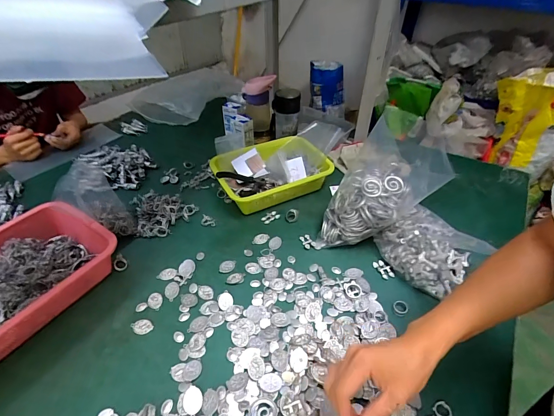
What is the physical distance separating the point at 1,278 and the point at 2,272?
0.033 feet

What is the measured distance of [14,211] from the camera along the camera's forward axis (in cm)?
70.5

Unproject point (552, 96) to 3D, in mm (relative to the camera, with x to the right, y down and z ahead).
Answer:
(1149, -464, 1291)

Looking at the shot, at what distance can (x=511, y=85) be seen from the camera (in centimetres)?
138.1

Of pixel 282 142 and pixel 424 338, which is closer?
pixel 424 338

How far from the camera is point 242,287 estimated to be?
0.57 m

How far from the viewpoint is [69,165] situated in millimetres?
841

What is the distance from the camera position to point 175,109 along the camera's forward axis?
1043mm

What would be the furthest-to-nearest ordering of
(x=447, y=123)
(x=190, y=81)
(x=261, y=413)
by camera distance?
(x=447, y=123) > (x=190, y=81) > (x=261, y=413)

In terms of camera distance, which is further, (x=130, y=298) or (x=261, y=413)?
(x=130, y=298)

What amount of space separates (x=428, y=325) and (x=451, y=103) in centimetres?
150.1

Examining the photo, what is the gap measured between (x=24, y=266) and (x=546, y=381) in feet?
5.18

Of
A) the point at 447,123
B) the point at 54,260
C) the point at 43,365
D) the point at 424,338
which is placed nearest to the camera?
the point at 424,338

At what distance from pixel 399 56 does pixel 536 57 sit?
610 millimetres

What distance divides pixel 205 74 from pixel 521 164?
1.49 m

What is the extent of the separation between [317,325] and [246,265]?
18.0 cm

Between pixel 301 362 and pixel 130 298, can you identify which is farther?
pixel 130 298

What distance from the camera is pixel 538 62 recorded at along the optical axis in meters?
1.45

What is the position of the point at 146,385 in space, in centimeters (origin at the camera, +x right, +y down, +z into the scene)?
(-19.1, 26.1, 45.3)

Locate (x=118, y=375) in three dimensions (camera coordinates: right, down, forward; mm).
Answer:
(-239, 252, 465)

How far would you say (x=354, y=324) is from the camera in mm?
504

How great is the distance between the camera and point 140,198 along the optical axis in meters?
0.76

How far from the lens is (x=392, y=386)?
294mm
